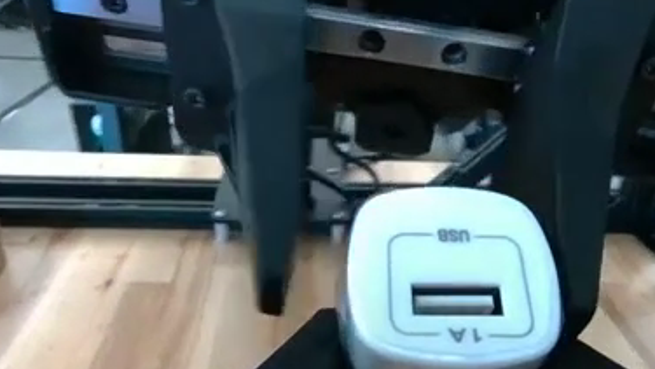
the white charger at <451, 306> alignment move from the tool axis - 2 mm right; 19 mm up.
